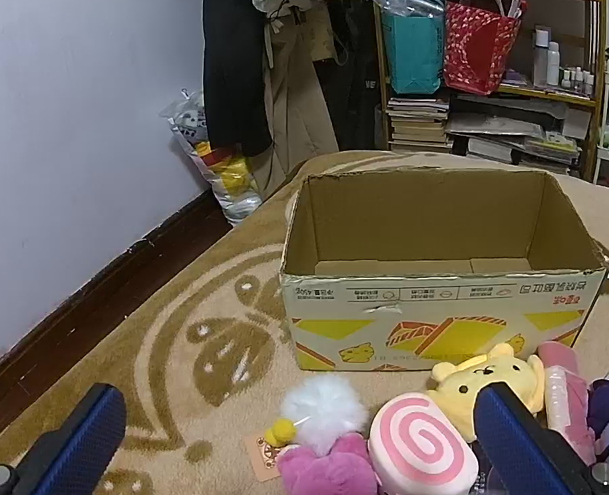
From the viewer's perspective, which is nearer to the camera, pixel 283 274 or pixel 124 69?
pixel 283 274

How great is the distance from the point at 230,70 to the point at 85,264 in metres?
0.70

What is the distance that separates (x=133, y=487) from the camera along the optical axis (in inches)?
10.14

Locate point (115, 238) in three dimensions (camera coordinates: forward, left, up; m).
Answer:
(1.170, 0.578, 0.033)

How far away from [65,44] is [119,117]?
0.936ft

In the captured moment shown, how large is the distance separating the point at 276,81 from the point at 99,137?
536 millimetres

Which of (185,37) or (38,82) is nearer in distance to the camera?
(38,82)

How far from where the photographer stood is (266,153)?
4.135 ft

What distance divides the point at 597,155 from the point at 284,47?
97.8cm

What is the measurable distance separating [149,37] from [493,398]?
1.31 meters

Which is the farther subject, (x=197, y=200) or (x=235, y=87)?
(x=197, y=200)

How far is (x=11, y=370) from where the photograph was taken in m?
0.88

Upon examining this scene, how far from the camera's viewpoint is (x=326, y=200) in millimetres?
395

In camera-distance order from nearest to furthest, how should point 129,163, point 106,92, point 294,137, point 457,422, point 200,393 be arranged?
point 457,422 → point 200,393 → point 106,92 → point 129,163 → point 294,137

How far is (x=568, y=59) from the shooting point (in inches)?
41.15

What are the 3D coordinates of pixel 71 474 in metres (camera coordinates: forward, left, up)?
(0.067, 0.050, -0.047)

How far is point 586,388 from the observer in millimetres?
258

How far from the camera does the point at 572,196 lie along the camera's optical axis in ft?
1.71

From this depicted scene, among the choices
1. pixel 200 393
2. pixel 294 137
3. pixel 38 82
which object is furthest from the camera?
pixel 294 137

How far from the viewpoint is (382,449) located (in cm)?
22.1

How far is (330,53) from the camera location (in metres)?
1.18

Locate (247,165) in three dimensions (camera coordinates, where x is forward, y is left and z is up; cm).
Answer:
(126.6, 17.8, 25.7)

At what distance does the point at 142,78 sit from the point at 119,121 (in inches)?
6.00
